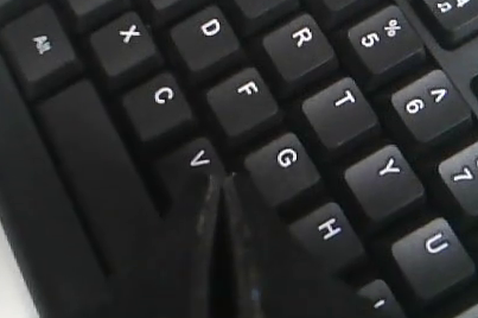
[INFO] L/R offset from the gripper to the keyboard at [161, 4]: left 1.4 centimetres
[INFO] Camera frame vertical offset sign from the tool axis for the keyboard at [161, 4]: up
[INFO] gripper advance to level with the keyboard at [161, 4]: 4.8 centimetres
